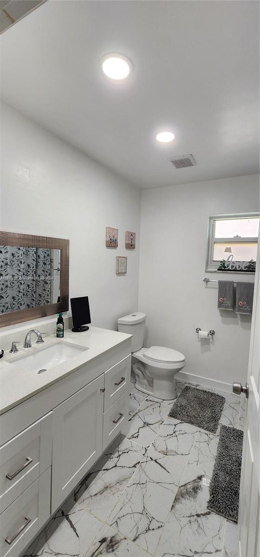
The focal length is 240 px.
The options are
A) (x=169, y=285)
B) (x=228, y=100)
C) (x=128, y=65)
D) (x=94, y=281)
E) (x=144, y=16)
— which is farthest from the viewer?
(x=169, y=285)

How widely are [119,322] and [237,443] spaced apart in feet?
4.85

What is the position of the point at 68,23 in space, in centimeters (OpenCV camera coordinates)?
(-24, -101, 96)

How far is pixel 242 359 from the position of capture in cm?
260

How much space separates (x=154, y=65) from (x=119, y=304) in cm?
210

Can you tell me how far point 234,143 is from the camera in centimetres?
184

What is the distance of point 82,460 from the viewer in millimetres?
1428

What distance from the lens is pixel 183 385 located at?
9.30 ft

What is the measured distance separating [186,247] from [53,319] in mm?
1745

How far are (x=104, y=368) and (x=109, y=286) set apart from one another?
1.11 metres

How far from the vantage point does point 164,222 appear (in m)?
2.99

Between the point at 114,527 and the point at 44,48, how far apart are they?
2374 millimetres

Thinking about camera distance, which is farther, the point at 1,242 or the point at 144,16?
the point at 1,242

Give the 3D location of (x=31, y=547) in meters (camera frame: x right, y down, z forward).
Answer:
(-0.48, 1.32, 1.18)

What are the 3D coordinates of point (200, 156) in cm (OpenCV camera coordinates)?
(61, -105, 209)

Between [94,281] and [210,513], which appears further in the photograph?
[94,281]

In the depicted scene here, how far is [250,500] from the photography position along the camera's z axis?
754 mm

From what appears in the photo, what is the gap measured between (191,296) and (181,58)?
2187 mm

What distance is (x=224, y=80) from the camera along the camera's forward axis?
1.23m

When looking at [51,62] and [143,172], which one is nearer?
[51,62]

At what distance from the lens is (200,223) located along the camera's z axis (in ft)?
9.08

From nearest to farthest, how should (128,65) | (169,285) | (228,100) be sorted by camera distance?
(128,65) → (228,100) → (169,285)

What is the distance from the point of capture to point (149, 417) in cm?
221
